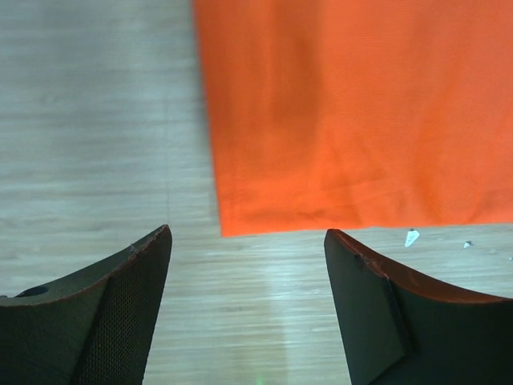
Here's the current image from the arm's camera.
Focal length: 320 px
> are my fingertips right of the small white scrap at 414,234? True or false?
False.
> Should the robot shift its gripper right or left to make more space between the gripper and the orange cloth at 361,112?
left
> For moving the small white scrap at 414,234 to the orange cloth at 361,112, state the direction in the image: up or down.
up
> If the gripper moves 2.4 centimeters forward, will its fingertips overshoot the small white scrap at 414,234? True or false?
False.
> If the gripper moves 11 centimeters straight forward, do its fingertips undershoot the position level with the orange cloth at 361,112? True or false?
False.
